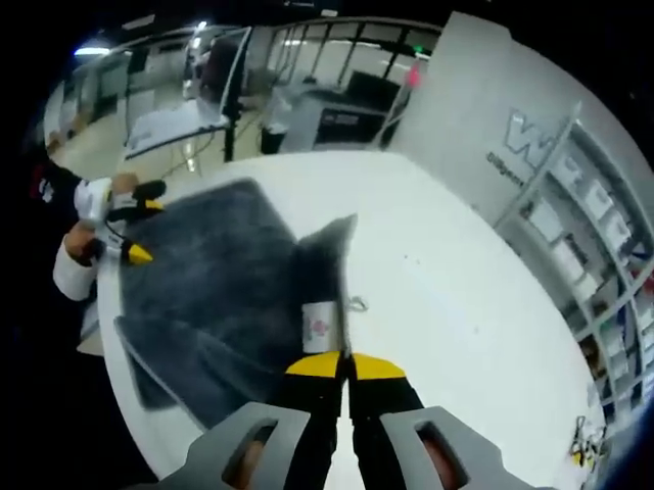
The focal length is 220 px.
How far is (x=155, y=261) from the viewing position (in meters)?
0.261

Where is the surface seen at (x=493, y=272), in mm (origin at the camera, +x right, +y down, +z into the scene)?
(462, 56, 543)

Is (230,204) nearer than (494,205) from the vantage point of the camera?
Yes

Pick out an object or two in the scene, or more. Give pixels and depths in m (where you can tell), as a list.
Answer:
- table (450,296): 0.416 m
- small white label (320,325)

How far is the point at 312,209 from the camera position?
46.3cm

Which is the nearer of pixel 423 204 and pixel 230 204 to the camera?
pixel 230 204

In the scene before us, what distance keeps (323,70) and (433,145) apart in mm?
2794

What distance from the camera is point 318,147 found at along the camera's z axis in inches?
82.54

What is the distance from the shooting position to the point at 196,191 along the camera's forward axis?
0.395 m

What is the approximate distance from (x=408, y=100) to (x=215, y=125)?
8.283 ft

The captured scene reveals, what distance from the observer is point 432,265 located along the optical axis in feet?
1.518

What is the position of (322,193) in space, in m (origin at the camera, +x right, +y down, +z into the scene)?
(-0.046, -0.149, 0.519)

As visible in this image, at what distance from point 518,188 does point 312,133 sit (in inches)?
91.11

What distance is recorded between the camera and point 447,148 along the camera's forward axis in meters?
2.171

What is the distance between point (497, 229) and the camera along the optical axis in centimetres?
186.4

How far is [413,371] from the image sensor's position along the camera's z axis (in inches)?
11.23

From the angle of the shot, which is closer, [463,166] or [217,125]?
[217,125]

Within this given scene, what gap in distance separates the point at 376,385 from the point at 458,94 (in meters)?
2.857
